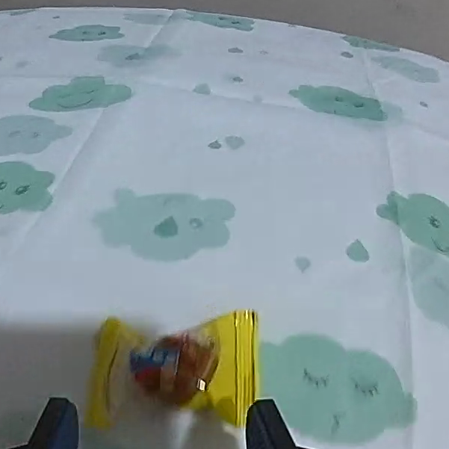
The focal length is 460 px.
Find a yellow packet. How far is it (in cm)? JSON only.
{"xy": [199, 369], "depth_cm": 14.8}
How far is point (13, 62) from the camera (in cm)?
33.6
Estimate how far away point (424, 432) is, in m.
0.149
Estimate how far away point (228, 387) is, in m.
0.148
